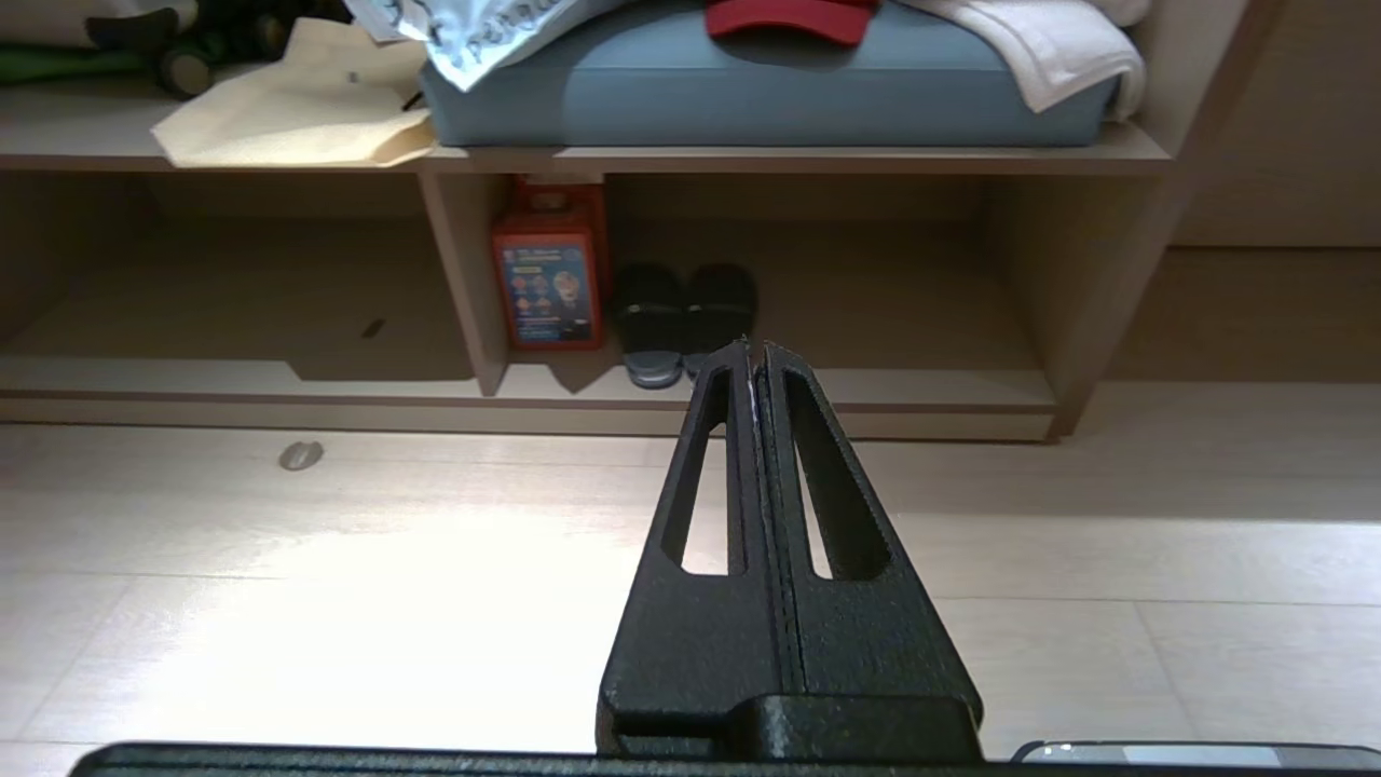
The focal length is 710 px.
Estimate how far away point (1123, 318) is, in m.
0.856
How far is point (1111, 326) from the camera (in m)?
0.864
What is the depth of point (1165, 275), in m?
1.281
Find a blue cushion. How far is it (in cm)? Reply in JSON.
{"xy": [634, 84], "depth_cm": 71.6}
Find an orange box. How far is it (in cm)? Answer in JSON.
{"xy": [544, 241], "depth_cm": 94.1}
